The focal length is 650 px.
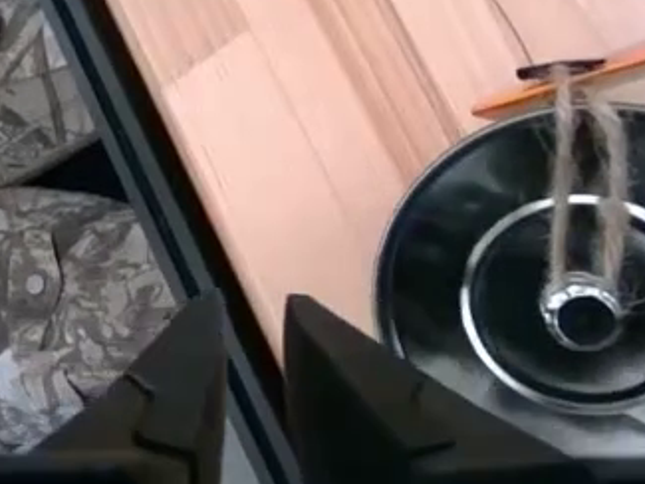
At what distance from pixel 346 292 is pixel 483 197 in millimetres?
112

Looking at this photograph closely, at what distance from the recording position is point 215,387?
75 millimetres

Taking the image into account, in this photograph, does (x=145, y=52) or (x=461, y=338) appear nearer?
(x=461, y=338)

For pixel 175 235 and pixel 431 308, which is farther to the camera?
pixel 175 235

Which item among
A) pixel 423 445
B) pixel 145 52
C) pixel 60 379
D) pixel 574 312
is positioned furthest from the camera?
pixel 60 379

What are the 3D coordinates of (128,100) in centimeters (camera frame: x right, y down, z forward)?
(-7.7, -5.7, 24.6)

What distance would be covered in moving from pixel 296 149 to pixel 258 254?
42 millimetres

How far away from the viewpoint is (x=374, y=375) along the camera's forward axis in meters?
0.078

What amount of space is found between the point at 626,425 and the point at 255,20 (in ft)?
0.562

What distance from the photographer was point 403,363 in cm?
8.3

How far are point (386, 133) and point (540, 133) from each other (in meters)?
0.100

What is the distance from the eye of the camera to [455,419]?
0.070 m

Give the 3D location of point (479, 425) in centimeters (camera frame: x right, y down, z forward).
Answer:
(1.5, 1.8, 6.9)

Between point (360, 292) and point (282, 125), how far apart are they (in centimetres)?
6.5

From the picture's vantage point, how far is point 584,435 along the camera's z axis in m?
0.131

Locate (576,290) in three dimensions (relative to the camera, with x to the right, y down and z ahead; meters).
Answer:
(0.044, 0.008, 0.124)

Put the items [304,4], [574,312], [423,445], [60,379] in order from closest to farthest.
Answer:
[423,445]
[574,312]
[304,4]
[60,379]

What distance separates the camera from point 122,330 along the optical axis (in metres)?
0.575

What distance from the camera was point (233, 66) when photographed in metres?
0.237

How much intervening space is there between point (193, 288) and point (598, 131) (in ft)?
0.553

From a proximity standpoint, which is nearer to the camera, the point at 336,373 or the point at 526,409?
the point at 336,373

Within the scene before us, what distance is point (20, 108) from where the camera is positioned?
0.604 m

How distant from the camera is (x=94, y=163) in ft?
2.189
